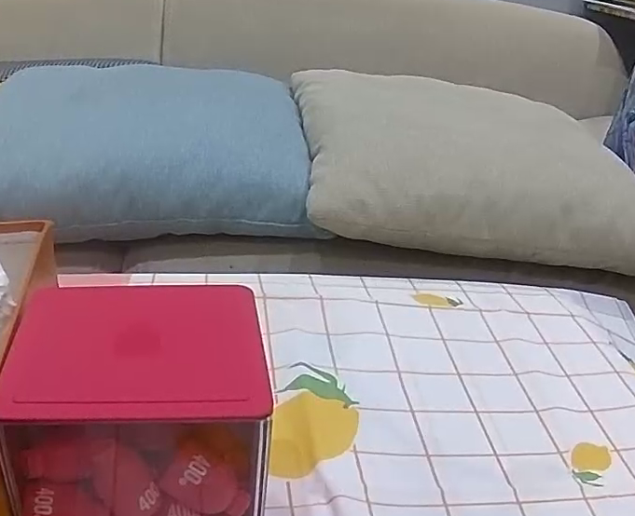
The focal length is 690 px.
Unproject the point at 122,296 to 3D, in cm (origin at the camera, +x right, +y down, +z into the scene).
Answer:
(-9.9, 1.8, 34.8)

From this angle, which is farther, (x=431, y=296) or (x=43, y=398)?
(x=431, y=296)

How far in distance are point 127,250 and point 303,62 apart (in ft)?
2.374

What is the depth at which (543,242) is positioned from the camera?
700 mm

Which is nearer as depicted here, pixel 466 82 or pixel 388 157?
pixel 388 157

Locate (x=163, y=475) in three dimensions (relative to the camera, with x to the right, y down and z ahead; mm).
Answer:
(-65, 92, 283)

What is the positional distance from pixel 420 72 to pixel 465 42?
0.124 metres

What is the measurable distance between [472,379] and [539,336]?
110mm

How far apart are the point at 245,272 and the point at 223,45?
0.742m

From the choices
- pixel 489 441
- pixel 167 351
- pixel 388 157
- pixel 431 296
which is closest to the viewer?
pixel 167 351

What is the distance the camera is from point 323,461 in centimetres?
41.5

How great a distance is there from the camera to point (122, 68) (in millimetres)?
907

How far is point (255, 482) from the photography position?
29.2 cm

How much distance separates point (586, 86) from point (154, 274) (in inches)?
43.99

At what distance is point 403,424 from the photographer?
0.463 metres

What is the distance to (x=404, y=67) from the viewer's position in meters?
1.340

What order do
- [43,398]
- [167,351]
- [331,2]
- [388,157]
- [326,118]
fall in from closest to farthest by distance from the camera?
1. [43,398]
2. [167,351]
3. [388,157]
4. [326,118]
5. [331,2]

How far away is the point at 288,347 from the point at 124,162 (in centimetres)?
27.5

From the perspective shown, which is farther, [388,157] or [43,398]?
[388,157]

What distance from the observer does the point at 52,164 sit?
0.666 meters

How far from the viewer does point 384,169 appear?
2.296 ft

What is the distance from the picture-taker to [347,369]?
0.514 m

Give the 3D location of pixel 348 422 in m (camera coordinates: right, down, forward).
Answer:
(0.021, 0.109, 0.458)
